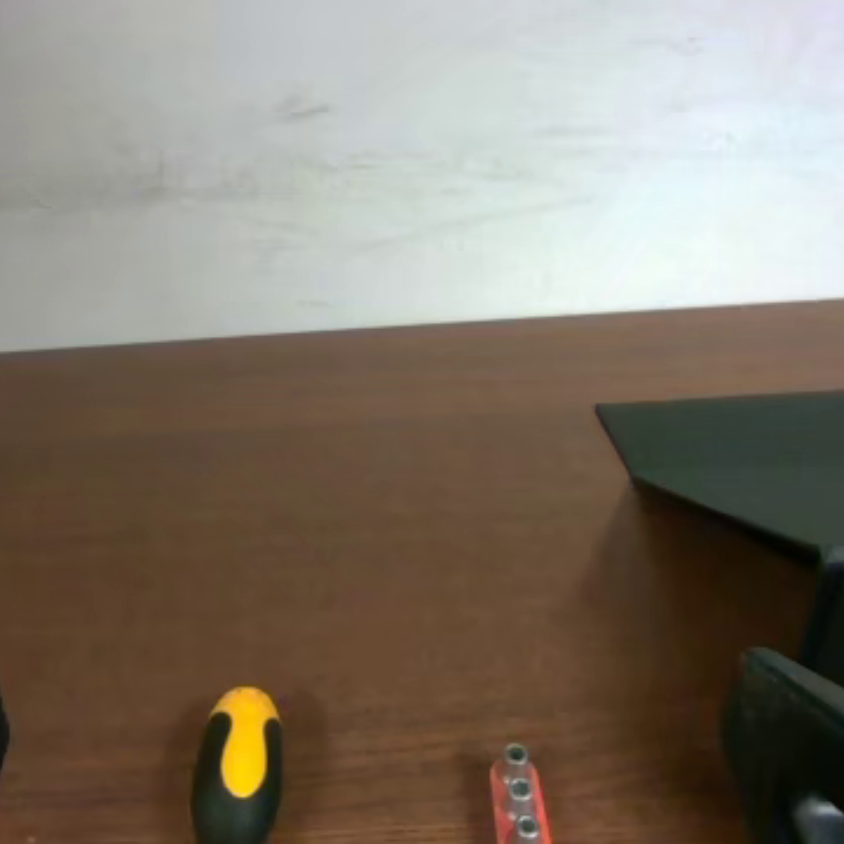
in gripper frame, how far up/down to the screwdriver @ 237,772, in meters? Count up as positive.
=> -0.136
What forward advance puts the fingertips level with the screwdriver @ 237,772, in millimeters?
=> 99
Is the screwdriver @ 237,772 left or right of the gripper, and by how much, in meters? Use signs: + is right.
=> -0.041
